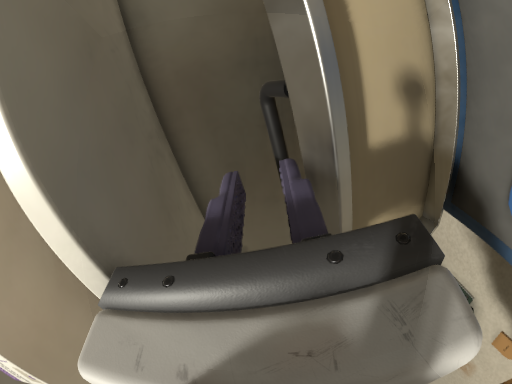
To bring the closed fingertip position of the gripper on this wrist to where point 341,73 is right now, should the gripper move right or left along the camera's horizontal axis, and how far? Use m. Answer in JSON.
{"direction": "right", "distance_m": 0.055}

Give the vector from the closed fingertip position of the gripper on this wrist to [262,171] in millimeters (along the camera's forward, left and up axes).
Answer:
(247, -7, 27)

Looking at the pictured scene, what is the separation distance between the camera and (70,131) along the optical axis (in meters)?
0.09

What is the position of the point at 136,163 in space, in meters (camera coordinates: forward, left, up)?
(0.175, 0.101, 0.024)

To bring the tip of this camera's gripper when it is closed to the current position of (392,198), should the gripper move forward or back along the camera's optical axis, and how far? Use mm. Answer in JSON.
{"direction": "forward", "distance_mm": 77}

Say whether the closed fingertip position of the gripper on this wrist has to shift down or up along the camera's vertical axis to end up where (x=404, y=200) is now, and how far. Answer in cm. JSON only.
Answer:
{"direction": "down", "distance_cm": 2.0}

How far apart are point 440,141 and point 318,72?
10.10 inches

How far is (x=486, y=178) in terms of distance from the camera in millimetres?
203

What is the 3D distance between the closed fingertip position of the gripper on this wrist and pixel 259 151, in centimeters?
23.5

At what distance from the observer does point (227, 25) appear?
0.886 feet

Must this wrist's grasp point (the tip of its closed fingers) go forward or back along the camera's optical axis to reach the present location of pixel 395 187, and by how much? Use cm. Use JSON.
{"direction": "forward", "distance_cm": 7.1}

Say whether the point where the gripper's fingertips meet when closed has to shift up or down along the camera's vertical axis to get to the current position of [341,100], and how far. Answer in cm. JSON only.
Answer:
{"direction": "up", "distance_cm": 3.6}

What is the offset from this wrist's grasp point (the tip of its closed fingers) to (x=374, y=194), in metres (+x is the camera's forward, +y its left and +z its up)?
(0.054, -0.114, -0.012)

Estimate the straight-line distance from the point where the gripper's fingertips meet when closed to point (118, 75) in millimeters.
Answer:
178

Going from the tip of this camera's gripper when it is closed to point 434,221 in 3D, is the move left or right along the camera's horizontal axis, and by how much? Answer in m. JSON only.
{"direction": "right", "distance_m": 0.283}

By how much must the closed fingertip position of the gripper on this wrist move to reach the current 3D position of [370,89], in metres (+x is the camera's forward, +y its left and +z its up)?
(0.000, -0.086, 0.072)

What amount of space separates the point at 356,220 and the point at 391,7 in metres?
0.21

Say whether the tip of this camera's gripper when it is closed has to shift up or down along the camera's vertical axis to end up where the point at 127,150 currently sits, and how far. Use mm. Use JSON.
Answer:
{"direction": "up", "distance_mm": 24}

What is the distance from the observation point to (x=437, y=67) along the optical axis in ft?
0.60
